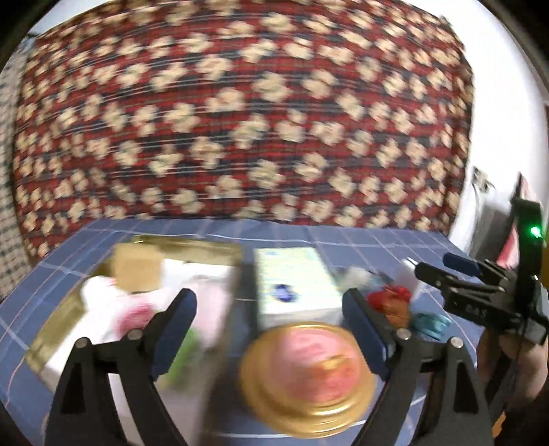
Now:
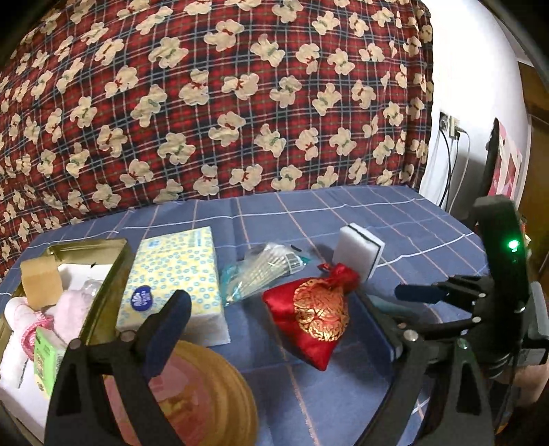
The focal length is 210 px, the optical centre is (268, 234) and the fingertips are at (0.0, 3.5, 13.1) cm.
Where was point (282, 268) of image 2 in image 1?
[368, 284]
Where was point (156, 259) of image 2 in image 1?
[281, 266]
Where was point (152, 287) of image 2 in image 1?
[289, 286]
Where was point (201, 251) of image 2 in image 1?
[319, 264]
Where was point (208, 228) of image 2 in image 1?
[312, 248]
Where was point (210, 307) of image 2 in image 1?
[339, 301]
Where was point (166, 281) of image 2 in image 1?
[299, 282]
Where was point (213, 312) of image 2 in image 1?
[338, 306]
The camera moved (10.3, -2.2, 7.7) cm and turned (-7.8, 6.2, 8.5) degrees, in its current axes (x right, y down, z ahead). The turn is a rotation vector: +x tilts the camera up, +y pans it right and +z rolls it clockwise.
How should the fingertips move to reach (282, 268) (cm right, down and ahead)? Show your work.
Same point in image 1: (368, 284)
Lens distortion: too large to triangulate
Depth ≈ 23.2 cm
Right of the camera = (x - centre x) × depth / focal length = (282 - 268) × 23.2 / 210 = 1.5 cm
Down from the camera = (y - centre y) × depth / focal length = (268 - 234) × 23.2 / 210 = 3.8 cm
Offset = (right, down, depth) - fingertips = (1.5, 3.8, 23.2) - (0.0, 3.5, 13.1) = (1.5, 0.3, 10.1) cm
Between the fingers? no
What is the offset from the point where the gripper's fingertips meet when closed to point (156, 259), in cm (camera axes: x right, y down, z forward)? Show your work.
Same point in image 1: (281, 266)
Lens distortion: too large to triangulate
Depth ≈ 18.8 cm
Right of the camera ≈ -11.2 cm
Down from the camera ≈ 2.5 cm
Offset = (right, down, depth) - fingertips = (-11.2, 2.5, 18.8) - (0.0, 3.5, 13.1) = (-11.2, -1.0, 5.7) cm
Between the fingers? no
